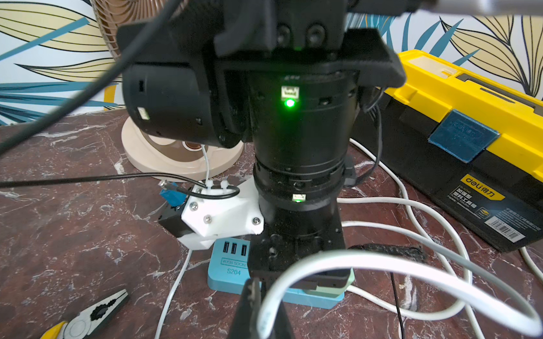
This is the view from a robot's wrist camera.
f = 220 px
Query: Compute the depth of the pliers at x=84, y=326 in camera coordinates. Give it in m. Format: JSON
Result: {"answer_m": 0.196}
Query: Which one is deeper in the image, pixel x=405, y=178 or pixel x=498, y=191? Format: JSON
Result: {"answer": "pixel x=405, y=178"}
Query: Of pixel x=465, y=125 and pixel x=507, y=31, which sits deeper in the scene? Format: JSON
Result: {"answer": "pixel x=507, y=31"}
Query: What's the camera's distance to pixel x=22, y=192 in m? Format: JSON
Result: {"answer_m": 0.276}
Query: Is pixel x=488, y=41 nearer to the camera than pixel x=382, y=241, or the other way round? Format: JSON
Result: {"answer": "pixel x=382, y=241"}
